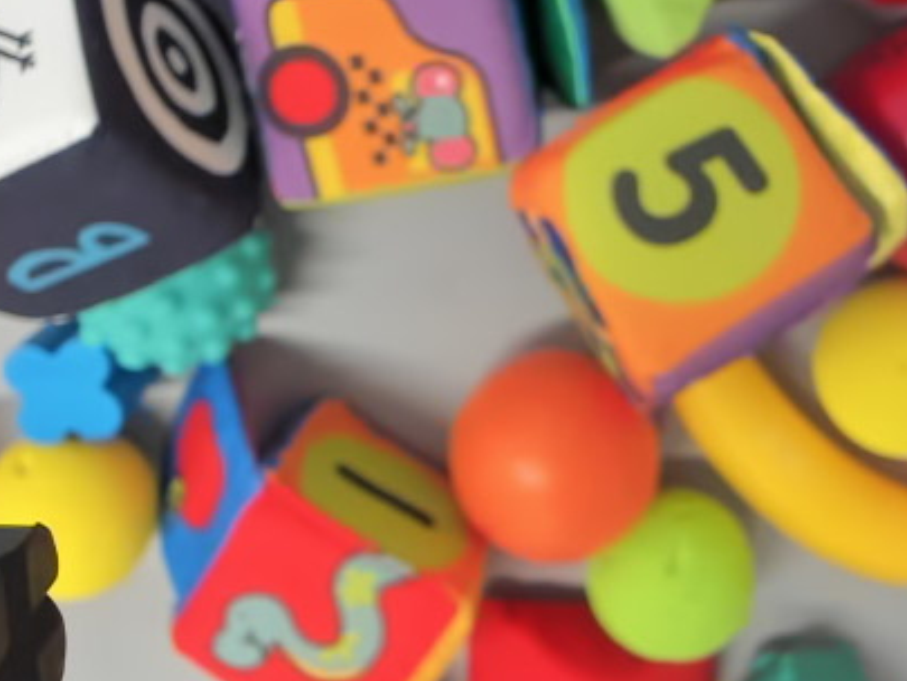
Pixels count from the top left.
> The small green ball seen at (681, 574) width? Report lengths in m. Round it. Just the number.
0.06
